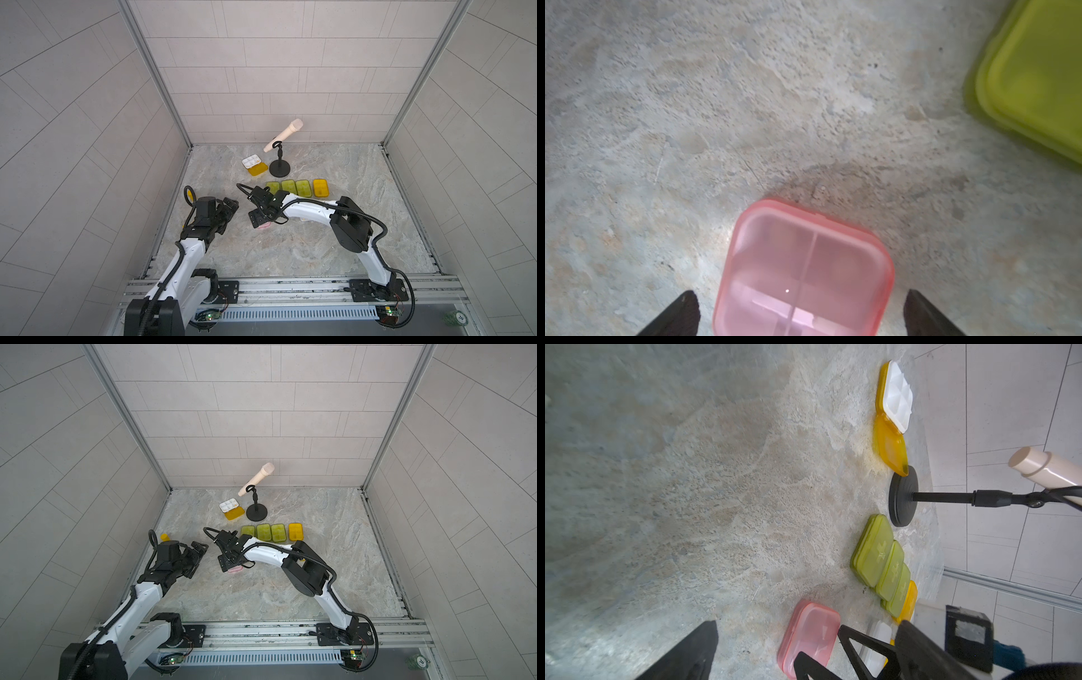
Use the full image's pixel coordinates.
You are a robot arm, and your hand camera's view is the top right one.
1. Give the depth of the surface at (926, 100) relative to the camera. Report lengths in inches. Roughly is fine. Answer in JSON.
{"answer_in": 4}
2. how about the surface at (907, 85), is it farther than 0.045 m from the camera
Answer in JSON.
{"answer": true}
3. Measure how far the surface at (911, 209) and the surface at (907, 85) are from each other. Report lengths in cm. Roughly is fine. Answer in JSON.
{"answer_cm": 5}
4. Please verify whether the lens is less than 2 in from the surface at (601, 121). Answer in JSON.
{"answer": false}
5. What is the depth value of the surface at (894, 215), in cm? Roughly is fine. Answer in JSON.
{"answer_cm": 11}
